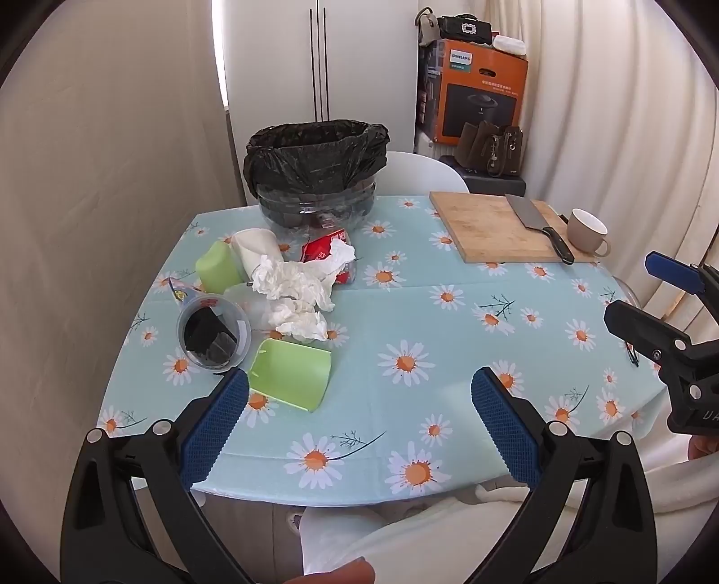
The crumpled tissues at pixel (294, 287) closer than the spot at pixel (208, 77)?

Yep.

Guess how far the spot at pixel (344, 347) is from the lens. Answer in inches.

The spot at pixel (344, 347) lies at roughly 13.6 inches from the camera.

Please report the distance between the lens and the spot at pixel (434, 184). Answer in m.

The spot at pixel (434, 184) appears at a camera distance of 0.673 metres.

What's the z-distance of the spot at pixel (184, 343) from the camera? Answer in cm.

In camera coordinates, the spot at pixel (184, 343) has a depth of 26.7 centimetres.

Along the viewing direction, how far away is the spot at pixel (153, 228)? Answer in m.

The spot at pixel (153, 228) appears at a camera distance of 0.671 metres.

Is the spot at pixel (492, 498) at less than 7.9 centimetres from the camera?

Nope.

